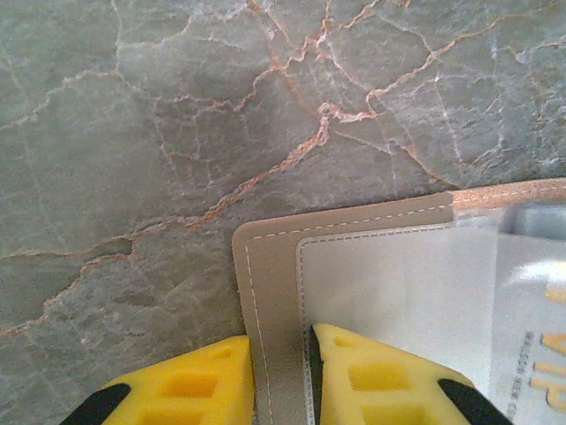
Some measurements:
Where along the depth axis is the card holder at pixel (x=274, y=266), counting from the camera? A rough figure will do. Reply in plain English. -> 9 centimeters, roughly.
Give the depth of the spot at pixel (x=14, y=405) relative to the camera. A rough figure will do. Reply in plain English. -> Depth: 8 centimeters.
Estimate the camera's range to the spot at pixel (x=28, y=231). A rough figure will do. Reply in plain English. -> 8 centimeters.
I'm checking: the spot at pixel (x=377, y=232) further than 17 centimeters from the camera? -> Nope.
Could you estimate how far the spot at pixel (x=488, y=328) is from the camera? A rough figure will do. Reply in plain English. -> About 10 centimeters from the camera.
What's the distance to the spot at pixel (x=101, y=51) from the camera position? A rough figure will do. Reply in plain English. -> Roughly 7 centimeters from the viewpoint.
